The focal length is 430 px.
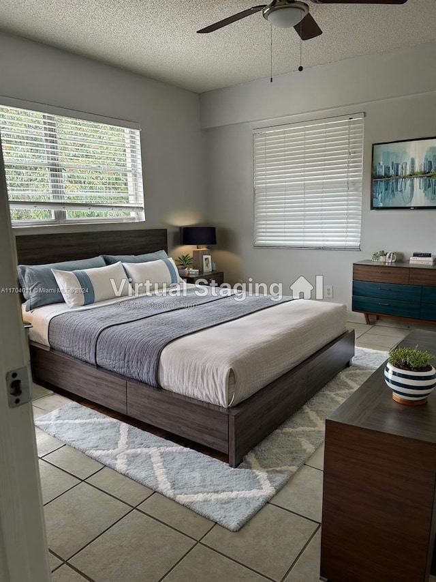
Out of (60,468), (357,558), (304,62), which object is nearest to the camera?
(357,558)

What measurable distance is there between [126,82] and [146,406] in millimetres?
3872

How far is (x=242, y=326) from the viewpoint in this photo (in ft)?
10.1

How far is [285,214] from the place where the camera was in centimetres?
561

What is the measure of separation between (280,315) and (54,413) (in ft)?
5.95

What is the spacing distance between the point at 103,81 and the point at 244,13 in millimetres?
2348

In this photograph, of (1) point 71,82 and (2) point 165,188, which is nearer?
(1) point 71,82

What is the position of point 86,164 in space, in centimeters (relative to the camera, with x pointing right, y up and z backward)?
(-141, 136, -459)

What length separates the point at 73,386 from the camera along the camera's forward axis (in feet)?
10.5

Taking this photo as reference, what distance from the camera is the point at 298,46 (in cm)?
427

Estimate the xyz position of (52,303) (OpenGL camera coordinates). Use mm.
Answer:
(-1466, -108, -3766)

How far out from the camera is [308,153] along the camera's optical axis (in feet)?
17.4

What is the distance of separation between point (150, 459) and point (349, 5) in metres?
3.65

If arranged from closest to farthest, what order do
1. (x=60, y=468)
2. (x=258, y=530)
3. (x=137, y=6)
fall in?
(x=258, y=530)
(x=60, y=468)
(x=137, y=6)

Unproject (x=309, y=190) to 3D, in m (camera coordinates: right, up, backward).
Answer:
(1.16, 1.27, -5.38)

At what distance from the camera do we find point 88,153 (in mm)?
4598

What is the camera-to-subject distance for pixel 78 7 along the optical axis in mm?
3373

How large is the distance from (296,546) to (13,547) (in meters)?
1.33

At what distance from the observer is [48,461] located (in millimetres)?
2445

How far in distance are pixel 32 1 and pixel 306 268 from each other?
155 inches

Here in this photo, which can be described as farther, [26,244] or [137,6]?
[26,244]

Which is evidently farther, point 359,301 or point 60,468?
point 359,301

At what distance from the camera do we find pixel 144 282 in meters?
4.31
